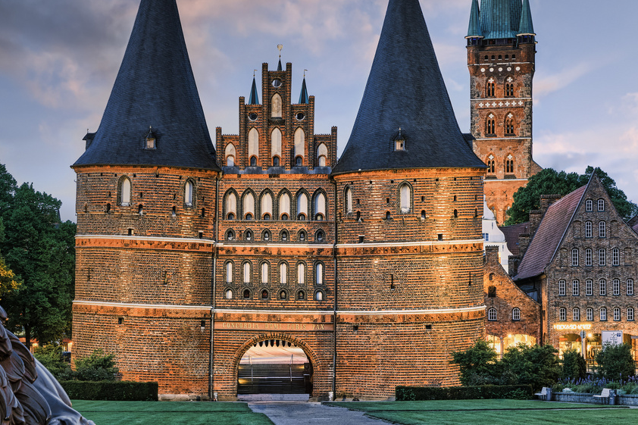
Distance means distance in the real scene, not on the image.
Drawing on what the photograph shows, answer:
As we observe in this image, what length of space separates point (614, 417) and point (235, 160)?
111 feet

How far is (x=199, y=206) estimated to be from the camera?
56592 millimetres

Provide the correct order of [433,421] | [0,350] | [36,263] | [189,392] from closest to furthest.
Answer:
1. [0,350]
2. [433,421]
3. [189,392]
4. [36,263]

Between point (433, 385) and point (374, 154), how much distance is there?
1215 cm

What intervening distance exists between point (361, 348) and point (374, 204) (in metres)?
7.43

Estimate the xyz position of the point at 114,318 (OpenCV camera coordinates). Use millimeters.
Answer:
(-10004, 5180, 54018)

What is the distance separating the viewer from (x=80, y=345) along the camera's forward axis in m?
53.8

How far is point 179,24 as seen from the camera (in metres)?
59.0

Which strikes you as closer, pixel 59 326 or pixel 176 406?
pixel 176 406

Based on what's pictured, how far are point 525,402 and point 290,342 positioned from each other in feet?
62.3

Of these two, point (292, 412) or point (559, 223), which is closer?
point (292, 412)

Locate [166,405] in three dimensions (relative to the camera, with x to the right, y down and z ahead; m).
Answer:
(-6.00, 7.59, 43.49)

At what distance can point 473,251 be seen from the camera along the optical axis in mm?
55300

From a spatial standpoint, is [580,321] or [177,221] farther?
[580,321]

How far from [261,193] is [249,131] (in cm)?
346

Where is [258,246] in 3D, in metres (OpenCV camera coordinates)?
(-3.25, 1.81, 58.22)

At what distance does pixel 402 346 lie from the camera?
5496 centimetres

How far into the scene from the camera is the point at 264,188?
192 feet

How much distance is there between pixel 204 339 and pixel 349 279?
26.5 feet

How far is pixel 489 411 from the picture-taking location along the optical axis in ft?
109

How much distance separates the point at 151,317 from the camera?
54.6 metres

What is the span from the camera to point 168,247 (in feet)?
181

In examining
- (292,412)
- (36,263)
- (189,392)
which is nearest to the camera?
(292,412)
